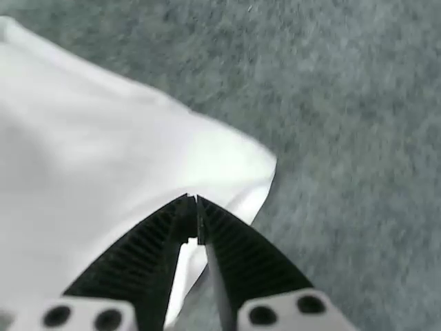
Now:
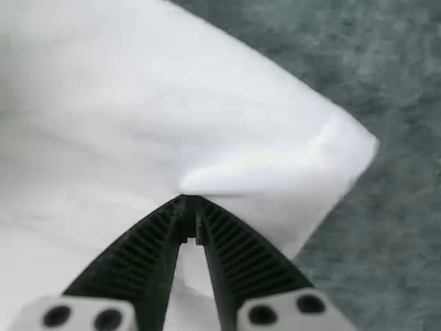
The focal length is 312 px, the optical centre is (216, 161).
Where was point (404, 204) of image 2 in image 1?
[313, 165]
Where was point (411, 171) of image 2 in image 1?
[312, 140]
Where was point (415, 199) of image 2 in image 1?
[320, 160]
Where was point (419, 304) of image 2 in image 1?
[346, 241]
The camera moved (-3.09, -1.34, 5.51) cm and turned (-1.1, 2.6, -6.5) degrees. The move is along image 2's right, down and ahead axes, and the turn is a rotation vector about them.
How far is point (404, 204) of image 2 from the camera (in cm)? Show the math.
In image 1: (313, 165)
Lens distortion: small
Without the rotation = (313, 165) rotated by (1.1, -2.6, 6.5) degrees = (297, 169)
Shift in x = 297 − 404 = -107 px
Pixels from centre = 297 − 216 = 81 px
Depth = (focal length × move right − pixels from centre × move ahead) / shift = (312 × (-3.09) − 81 × 5.51) / (-107) = (-964.08 − 446.31) / (-107) = -1410.39 / (-107) = 13.2 cm
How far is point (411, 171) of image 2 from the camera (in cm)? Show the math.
In image 1: (312, 140)
Lens distortion: small
Without the rotation = (312, 140) rotated by (1.1, -2.6, 6.5) degrees = (299, 144)
Shift in x = 299 − 411 = -112 px
Pixels from centre = 299 − 216 = 83 px
Depth = (focal length × move right − pixels from centre × move ahead) / shift = (312 × (-3.09) − 83 × 5.51) / (-112) = (-964.08 − 457.33) / (-112) = -1421.41 / (-112) = 12.7 cm
